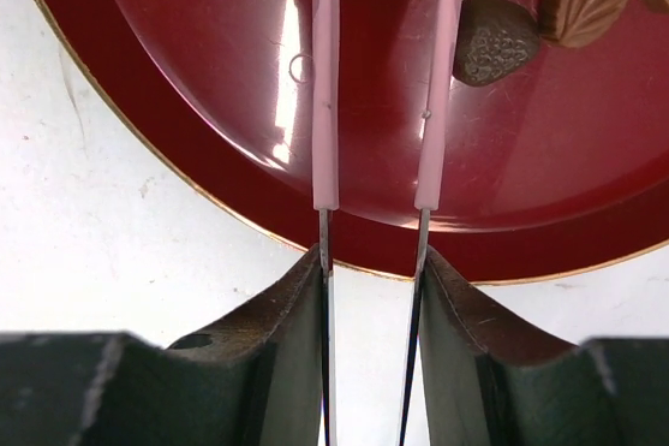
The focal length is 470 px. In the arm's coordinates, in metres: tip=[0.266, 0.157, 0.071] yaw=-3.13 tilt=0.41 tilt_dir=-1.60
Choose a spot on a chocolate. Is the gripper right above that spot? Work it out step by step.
Chocolate: pixel (497, 39)
Where the gripper would land: (372, 180)
Offset right in the picture ≈ 0.042 m
Offset up in the picture ≈ 0.060 m
Picture right, in the arm's axes = (cos(yaw), sin(yaw)) = (cos(-3.13), sin(-3.13)) = (-1.000, -0.012)
Picture up, in the arm's axes = (-sin(yaw), cos(yaw)) = (0.012, -1.000)
Move = offset right × picture right + offset up × picture up = 0.042 × (-1.000, -0.012) + 0.060 × (0.012, -1.000) = (-0.041, -0.061) m
New position = tip + move = (0.266, 0.157) + (-0.041, -0.061) = (0.225, 0.096) m
Distance to move = √((-0.041)² + (-0.061)²) = 0.073 m
Lined up (within 0.02 m)? 0.073 ≥ 0.02, so no
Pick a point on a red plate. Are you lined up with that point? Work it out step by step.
Red plate: pixel (615, 147)
Where the gripper would land: (372, 180)
Offset right in the picture ≈ 0.102 m
Offset up in the picture ≈ 0.013 m
Picture right, in the arm's axes = (cos(yaw), sin(yaw)) = (cos(-3.13), sin(-3.13)) = (-1.000, -0.012)
Picture up, in the arm's axes = (-sin(yaw), cos(yaw)) = (0.012, -1.000)
Move = offset right × picture right + offset up × picture up = 0.102 × (-1.000, -0.012) + 0.013 × (0.012, -1.000) = (-0.102, -0.014) m
New position = tip + move = (0.266, 0.157) + (-0.102, -0.014) = (0.164, 0.143) m
Distance to move = √((-0.102)² + (-0.014)²) = 0.103 m
Lined up (within 0.02 m)? 0.103 ≥ 0.02, so no
